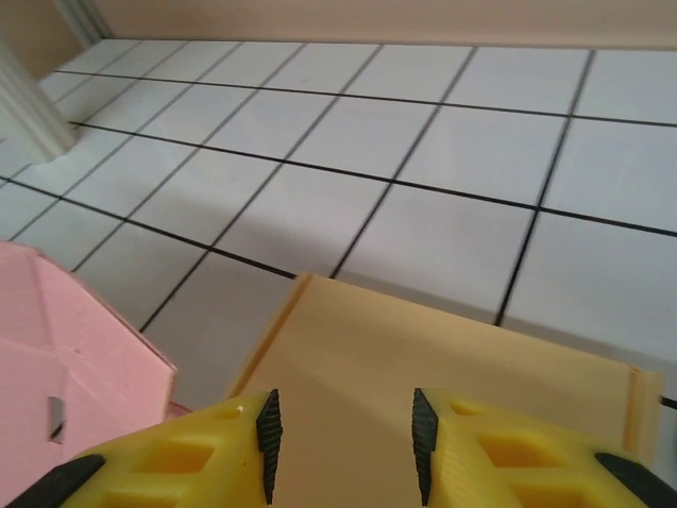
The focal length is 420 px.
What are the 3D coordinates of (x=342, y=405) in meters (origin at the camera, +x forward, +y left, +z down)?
(0.166, -0.002, 0.060)

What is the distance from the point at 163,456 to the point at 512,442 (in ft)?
0.193

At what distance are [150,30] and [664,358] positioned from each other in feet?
2.507

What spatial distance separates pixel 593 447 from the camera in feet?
0.208

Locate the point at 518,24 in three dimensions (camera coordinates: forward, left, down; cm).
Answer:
(40.1, -17.2, -21.9)

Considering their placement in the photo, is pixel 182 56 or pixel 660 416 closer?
pixel 660 416

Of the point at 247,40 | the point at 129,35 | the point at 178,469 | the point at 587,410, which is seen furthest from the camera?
the point at 129,35

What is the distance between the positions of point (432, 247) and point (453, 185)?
2.22 inches

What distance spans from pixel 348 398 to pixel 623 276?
0.531 ft

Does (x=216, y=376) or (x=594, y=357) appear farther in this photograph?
(x=216, y=376)

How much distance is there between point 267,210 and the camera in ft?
1.037

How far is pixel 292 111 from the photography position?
40.1cm

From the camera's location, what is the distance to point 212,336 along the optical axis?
254 millimetres

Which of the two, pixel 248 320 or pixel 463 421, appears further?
pixel 248 320

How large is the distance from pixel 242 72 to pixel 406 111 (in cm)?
22.3

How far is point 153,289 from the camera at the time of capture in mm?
290

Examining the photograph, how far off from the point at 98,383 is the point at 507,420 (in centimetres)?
9.4

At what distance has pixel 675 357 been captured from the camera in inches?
7.45

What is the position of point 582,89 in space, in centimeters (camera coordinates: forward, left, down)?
(32.6, -19.0, -12.8)

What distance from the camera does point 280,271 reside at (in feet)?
0.902

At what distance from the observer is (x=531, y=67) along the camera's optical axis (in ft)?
1.183

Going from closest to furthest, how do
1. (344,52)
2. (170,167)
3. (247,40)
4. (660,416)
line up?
1. (660,416)
2. (170,167)
3. (344,52)
4. (247,40)

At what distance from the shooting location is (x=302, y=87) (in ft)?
1.395
